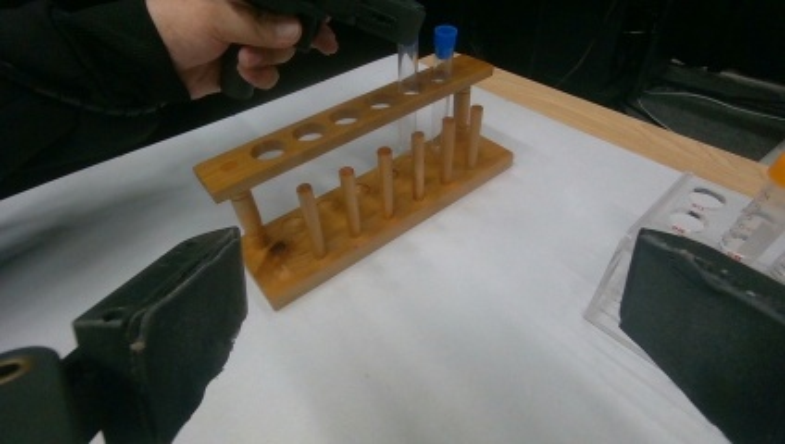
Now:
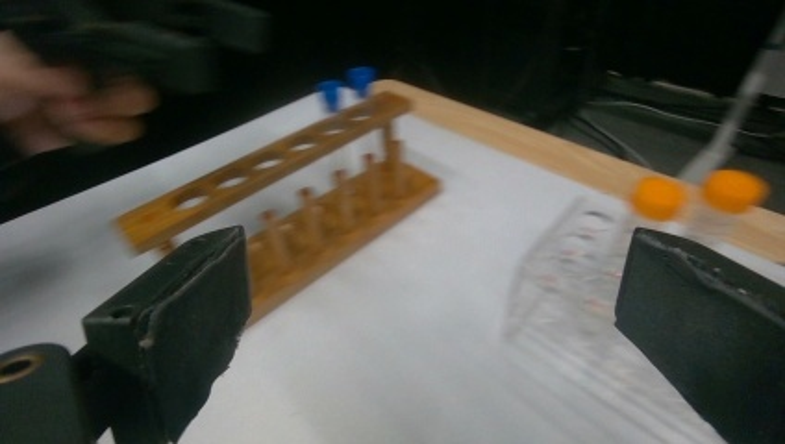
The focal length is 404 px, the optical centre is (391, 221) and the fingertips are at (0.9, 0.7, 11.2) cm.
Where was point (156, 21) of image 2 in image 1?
out of view
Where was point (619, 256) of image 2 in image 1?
[735, 236]
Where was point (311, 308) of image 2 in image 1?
[377, 273]
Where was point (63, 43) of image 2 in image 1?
out of view
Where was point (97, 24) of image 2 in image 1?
out of view
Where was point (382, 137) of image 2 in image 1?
[454, 104]
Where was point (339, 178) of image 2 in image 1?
[417, 140]
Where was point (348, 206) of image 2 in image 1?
[422, 171]
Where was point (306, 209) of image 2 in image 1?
[379, 171]
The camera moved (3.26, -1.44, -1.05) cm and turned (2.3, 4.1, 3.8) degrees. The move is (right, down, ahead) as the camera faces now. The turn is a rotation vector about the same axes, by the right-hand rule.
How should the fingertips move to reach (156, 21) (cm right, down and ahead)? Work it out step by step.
In image 1: out of view, so can't triangulate
Depth by eye ≈ 23.6 cm
Right of the camera ≈ -13.9 cm
Down from the camera ≈ -11.8 cm
From the fingertips = (right, down, depth) - fingertips = (-13.9, -11.8, 23.6) - (0.9, 0.7, 11.2) = (-14.8, -12.5, 12.4) cm
Between the fingers? no
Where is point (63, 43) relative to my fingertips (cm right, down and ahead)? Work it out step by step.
In image 1: out of view, so can't triangulate
Depth by eye ≈ 18.5 cm
Right of the camera ≈ -15.2 cm
Down from the camera ≈ -8.2 cm
From the fingertips = (right, down, depth) - fingertips = (-15.2, -8.2, 18.5) - (0.9, 0.7, 11.2) = (-16.1, -8.9, 7.3) cm
Between the fingers? no
